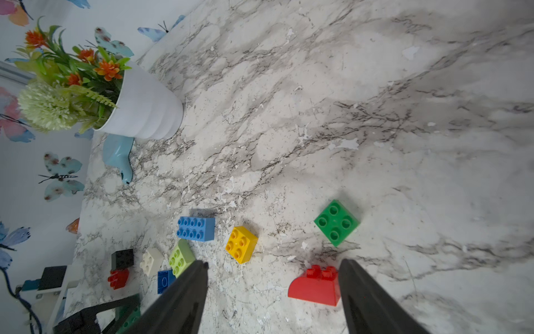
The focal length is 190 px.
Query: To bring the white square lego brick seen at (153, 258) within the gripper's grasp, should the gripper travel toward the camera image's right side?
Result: no
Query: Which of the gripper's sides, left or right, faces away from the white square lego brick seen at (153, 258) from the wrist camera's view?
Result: right
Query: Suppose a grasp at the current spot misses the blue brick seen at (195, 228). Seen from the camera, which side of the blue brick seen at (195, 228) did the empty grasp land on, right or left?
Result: right
